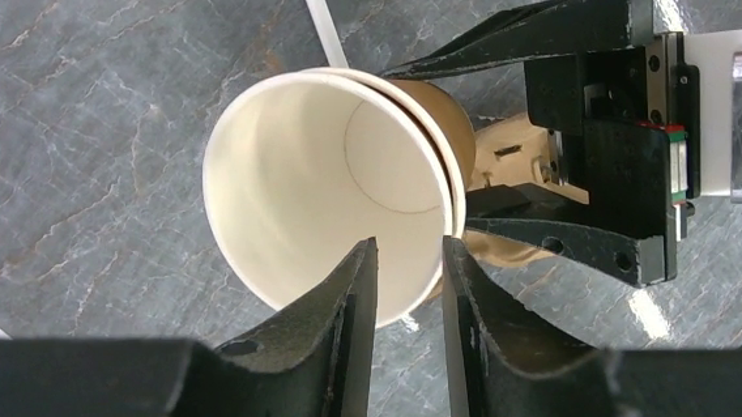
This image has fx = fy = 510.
<question>Need depth of the cup located at x=325, y=160 from the camera. Tell me briefly.</question>
<answer>Approximately 21.2 cm.</answer>
<question>left/right distance from the fingertips to the cup located at x=325, y=160
Tell me briefly.</question>
<answer>Something like 3.5 cm to the left.</answer>
